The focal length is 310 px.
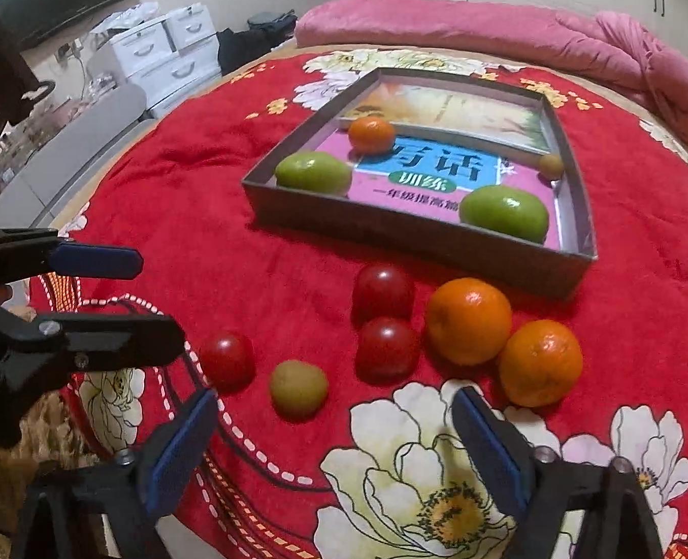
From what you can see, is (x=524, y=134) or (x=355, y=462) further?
(x=524, y=134)

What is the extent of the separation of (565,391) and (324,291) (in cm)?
13.8

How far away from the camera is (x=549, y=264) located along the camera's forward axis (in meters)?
0.14

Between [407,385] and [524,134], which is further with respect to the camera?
[524,134]

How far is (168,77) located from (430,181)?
1.46 meters

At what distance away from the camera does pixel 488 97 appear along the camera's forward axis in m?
0.31

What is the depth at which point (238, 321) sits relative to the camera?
0.17 m

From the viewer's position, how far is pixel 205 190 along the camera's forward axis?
10.20 inches

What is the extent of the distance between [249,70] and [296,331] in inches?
26.22

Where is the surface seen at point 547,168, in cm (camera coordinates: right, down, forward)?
(16.6, -9.4, 20.4)

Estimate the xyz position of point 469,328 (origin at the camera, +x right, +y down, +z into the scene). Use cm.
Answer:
(5.5, 2.1, 12.7)

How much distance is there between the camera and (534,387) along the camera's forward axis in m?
0.11

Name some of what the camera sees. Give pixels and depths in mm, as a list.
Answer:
- grey tray (405, 237): 174 mm
- lone red fruit (227, 361): 145 mm
- red floral blanket (237, 263): 197 mm

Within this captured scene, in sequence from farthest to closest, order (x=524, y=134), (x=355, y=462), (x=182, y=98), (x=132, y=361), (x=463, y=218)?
(x=182, y=98), (x=524, y=134), (x=463, y=218), (x=355, y=462), (x=132, y=361)

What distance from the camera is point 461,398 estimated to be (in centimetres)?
9.8

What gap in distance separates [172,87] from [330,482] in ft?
5.18

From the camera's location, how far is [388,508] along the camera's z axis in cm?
10.6

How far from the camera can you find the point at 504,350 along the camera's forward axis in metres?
0.13
